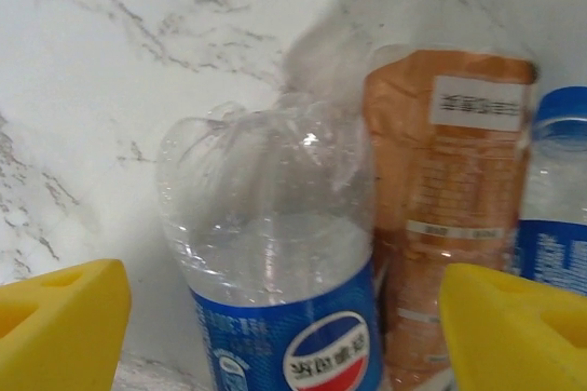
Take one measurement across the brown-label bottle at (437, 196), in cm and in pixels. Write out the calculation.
Real size ≈ 11.0 cm
Endpoints: (417, 386), (454, 50)
Size in the image = √((454 − 417)² + (386 − 50)²) = 338 px
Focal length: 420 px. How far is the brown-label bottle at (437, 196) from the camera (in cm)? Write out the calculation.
Depth = focal length × real size / size in the image = 420 × 11.0 / 338 = 13.7 cm
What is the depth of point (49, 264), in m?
0.14
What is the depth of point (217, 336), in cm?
11.4
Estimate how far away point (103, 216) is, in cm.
14.5
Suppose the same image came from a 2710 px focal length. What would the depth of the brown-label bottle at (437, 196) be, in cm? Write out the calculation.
Depth = focal length × real size / size in the image = 2710 × 11.0 / 338 = 88.2 cm
